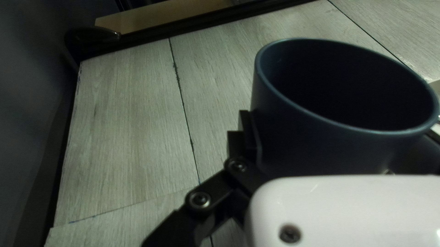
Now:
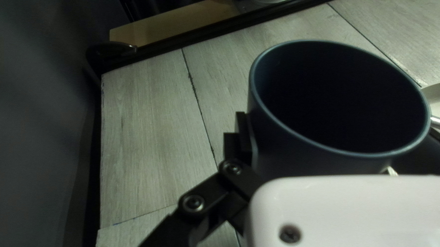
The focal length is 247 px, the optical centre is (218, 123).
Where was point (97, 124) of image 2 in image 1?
[69, 112]
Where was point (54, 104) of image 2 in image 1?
[16, 83]
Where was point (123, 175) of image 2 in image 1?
[88, 167]
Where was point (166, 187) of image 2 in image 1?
[135, 182]
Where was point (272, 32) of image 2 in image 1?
[267, 24]
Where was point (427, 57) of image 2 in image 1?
[433, 53]
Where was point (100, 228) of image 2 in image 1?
[53, 226]
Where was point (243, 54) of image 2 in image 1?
[234, 45]
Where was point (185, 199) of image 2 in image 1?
on the gripper
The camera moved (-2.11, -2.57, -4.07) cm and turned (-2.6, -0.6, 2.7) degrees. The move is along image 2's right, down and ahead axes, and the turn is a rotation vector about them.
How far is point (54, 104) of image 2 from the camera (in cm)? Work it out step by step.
Same point in image 1: (16, 83)
Lens distortion: small
Without the rotation = (16, 83) rotated by (2.6, 0.6, -2.7) degrees = (17, 81)
Disparity in x = 17 - 54 = -37 px
Pixels from centre = 17 - 218 = -201 px
Depth = (focal length * move right - pixels from centre * move ahead) / disparity = (247 * (-2.11) - (-201) * (-4.07)) / (-37) = (-521.17 - 818.07) / (-37) = -1339.24 / (-37) = 36.2 cm
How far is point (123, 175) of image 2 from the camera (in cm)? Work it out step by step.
Same point in image 1: (88, 167)
Lens distortion: small
Without the rotation = (88, 167) rotated by (2.6, 0.6, -2.7) degrees = (94, 161)
Disparity in x = 94 - 123 = -29 px
Pixels from centre = 94 - 218 = -124 px
Depth = (focal length * move right - pixels from centre * move ahead) / disparity = (247 * (-2.11) - (-124) * (-4.07)) / (-29) = (-521.17 - 504.68) / (-29) = -1025.85 / (-29) = 35.4 cm
